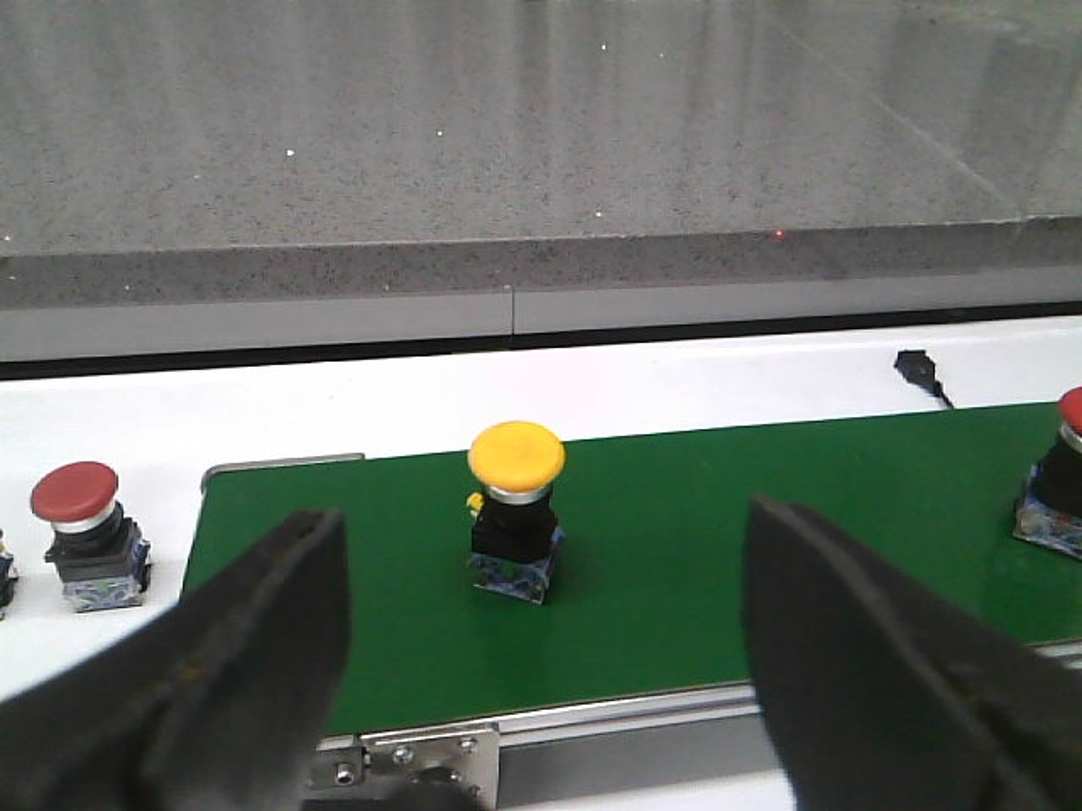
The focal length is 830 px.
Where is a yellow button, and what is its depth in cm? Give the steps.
Location: (516, 457)
Endpoints: (469, 457), (565, 457)
Size in pixels = 565 - 469 = 96 px
Actual size: about 3.8 cm
Distance from the camera = focal length * actual size / size in pixels = 830 * 3.8 / 96 = 32.9 cm
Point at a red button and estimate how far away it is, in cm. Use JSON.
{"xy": [76, 490], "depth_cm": 39.6}
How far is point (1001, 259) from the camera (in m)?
0.630
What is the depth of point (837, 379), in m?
0.606
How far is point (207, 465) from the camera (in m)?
0.518
